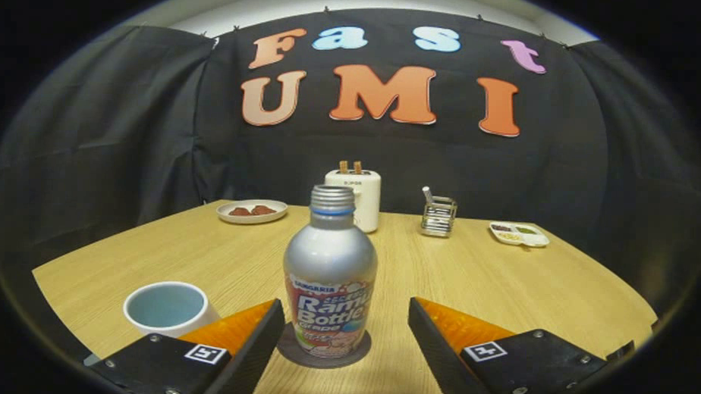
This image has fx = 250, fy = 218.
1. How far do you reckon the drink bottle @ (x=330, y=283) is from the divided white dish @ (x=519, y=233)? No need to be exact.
23 in.
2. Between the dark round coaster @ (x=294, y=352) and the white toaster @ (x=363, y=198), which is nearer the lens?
The dark round coaster.
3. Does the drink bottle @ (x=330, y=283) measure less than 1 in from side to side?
No.
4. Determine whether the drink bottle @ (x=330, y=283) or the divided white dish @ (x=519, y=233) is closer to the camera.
The drink bottle.
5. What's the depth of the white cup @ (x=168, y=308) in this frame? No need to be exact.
6 in.
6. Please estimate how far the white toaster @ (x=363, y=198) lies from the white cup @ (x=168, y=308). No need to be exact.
19 in.
